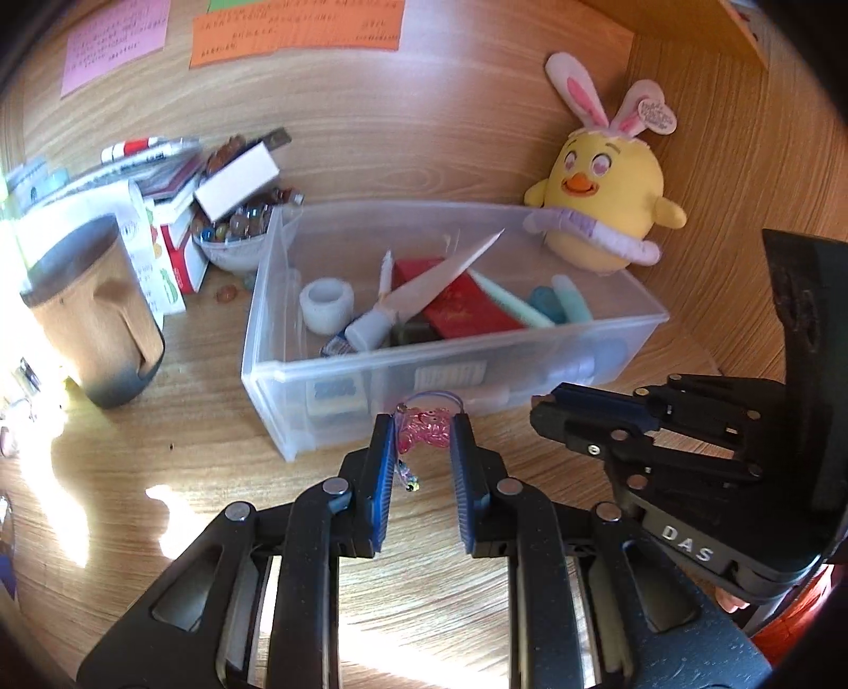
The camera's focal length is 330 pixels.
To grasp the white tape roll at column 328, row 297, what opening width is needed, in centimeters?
~4cm.
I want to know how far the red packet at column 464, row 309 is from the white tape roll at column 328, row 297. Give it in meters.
~0.10m.
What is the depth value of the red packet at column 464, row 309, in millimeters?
~205mm.
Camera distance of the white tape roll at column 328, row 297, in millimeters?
~227mm.
